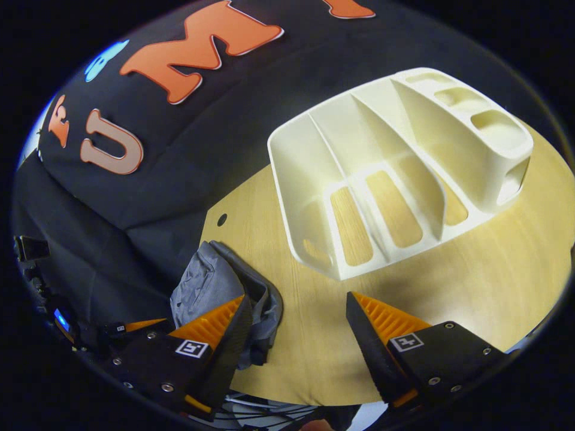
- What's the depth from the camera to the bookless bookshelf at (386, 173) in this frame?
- 320 millimetres
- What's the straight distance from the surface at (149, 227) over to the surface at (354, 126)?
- 1033 millimetres
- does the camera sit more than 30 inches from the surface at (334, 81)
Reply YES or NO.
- NO
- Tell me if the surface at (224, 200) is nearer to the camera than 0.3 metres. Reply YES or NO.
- NO
